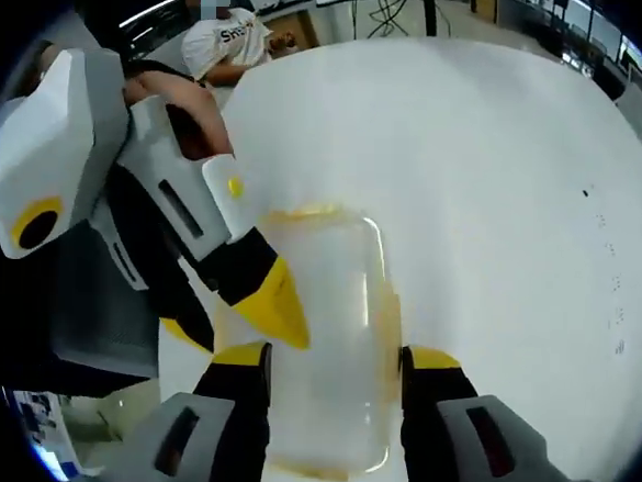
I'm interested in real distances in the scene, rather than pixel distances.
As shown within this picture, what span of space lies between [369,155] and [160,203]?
229mm

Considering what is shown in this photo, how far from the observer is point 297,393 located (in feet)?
0.58

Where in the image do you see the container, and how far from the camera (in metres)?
(333, 309), 0.198 metres

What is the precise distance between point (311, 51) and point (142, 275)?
1.987ft

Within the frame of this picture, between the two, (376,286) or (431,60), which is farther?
(431,60)

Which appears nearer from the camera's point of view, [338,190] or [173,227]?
[173,227]

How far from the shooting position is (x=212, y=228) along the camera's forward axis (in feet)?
0.25

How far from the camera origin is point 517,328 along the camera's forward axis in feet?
0.46

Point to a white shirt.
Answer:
(228, 44)

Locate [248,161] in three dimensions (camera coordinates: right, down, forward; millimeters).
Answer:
(-103, -112, 307)

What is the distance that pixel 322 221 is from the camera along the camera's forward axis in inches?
9.21

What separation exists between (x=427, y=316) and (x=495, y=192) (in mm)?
150

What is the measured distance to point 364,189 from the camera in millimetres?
234

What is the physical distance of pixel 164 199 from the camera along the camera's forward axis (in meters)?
0.07

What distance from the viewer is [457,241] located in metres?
0.19

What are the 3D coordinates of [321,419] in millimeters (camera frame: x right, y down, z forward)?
(-2, 158, 161)

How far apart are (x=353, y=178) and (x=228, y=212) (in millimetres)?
190

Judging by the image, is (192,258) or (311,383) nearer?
(192,258)

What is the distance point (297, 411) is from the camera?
16.9cm
